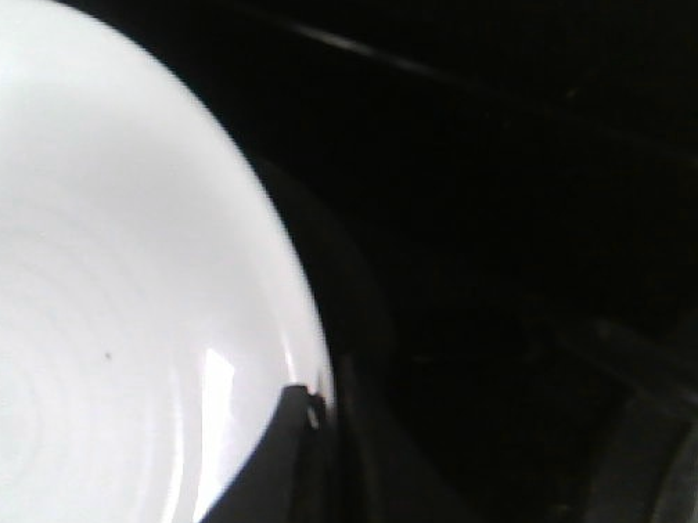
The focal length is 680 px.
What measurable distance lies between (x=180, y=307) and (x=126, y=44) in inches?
2.14

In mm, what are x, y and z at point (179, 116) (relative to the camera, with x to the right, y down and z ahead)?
(-34, -29, 135)

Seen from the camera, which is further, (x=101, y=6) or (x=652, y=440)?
(x=101, y=6)

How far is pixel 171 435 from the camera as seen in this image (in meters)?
0.139

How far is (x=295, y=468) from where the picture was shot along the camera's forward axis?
0.280 feet

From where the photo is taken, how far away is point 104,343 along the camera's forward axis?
5.64 inches

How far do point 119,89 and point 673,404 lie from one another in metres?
0.130

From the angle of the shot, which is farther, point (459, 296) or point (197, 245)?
point (459, 296)

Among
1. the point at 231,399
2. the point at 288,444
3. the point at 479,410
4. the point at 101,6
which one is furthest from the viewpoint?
the point at 101,6

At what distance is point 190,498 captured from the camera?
0.136 meters

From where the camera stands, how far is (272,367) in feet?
0.424

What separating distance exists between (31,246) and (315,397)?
0.264 ft

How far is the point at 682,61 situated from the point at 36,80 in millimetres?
144

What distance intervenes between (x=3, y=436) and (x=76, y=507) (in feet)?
0.074

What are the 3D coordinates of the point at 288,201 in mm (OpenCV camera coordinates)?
(-15, -15, 172)

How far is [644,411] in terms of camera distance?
14.3 centimetres

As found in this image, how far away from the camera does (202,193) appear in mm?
136

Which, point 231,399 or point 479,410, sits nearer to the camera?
point 231,399

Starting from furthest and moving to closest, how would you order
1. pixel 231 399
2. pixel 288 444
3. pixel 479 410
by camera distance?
pixel 479 410 → pixel 231 399 → pixel 288 444

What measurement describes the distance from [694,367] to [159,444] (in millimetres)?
110

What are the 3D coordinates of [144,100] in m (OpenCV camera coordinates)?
(-0.042, -0.033, 0.137)

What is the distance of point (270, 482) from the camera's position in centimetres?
8.2

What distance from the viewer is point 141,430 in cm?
14.1
